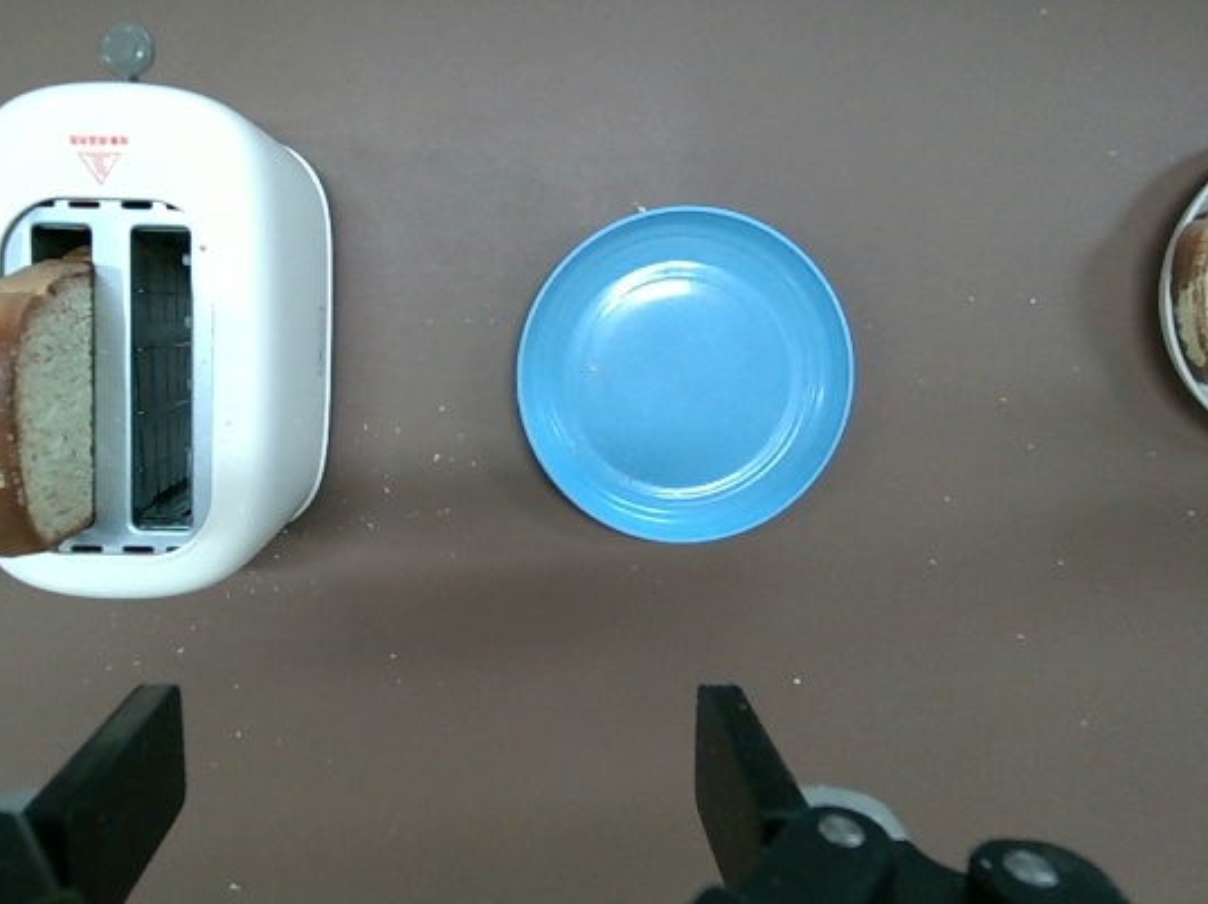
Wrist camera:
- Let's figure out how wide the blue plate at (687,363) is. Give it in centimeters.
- 19.7 centimeters wide.
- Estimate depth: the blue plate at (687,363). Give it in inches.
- The depth is 20.8 inches.
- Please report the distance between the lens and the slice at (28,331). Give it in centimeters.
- Estimated at 30.5 centimeters.
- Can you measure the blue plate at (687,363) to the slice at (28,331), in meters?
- 0.358 meters
